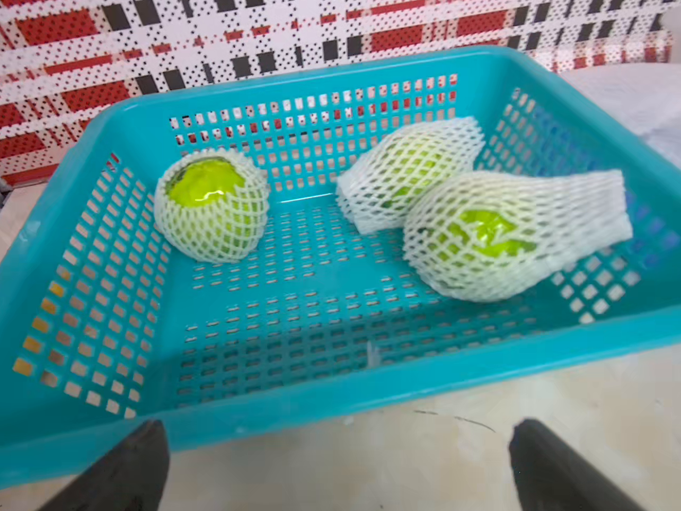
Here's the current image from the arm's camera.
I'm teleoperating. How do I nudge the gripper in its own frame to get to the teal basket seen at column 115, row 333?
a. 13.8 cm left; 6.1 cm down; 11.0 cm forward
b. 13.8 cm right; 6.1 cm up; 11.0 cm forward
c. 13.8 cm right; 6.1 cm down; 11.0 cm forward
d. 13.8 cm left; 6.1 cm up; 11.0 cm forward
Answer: a
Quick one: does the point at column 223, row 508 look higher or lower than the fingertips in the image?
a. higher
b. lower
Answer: b
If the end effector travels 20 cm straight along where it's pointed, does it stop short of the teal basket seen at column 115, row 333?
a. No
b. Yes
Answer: a
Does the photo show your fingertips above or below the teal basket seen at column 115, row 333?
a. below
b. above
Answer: a
